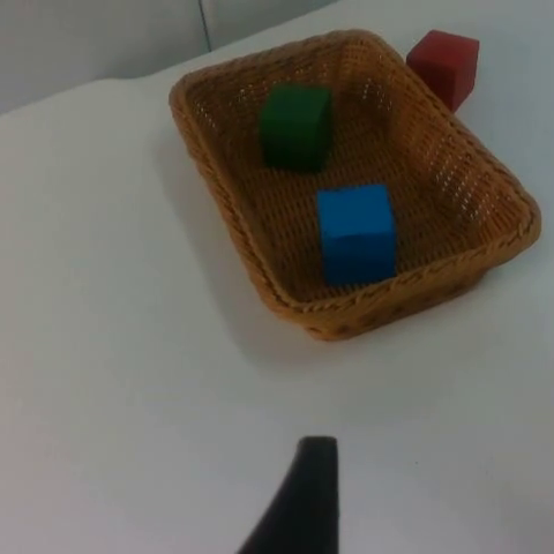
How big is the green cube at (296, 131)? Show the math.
Real size: about 6.9 cm
Opposite edges: (296, 84), (296, 170)
Apparent size = 170 - 84 = 86 px
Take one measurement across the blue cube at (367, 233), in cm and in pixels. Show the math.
Real size: about 4.9 cm
Opposite edges: (321, 238), (394, 231)
Apparent size = sqrt((394 - 321)^2 + (238 - 231)^2) = 73 px
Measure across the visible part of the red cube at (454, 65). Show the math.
Real size: about 6.3 cm
Opposite edges: (425, 36), (474, 85)
Apparent size = sqrt((474 - 425)^2 + (85 - 36)^2) = 69 px
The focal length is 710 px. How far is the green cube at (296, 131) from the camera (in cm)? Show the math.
Depth = focal length * real size / apparent size = 710 * 6.9 / 86 = 57.0 cm
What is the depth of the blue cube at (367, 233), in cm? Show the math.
Depth = focal length * real size / apparent size = 710 * 4.9 / 73 = 47.7 cm
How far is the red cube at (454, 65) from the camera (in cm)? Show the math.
Depth = focal length * real size / apparent size = 710 * 6.3 / 69 = 64.8 cm
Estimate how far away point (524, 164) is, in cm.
60.1
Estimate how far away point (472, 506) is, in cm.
41.2
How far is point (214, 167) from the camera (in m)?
0.52
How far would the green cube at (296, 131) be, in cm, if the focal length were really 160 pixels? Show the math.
Depth = focal length * real size / apparent size = 160 * 6.9 / 86 = 12.8 cm
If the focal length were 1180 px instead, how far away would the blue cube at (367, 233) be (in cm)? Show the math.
Depth = focal length * real size / apparent size = 1180 * 4.9 / 73 = 79.2 cm
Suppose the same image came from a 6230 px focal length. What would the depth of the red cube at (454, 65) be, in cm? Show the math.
Depth = focal length * real size / apparent size = 6230 * 6.3 / 69 = 568.8 cm
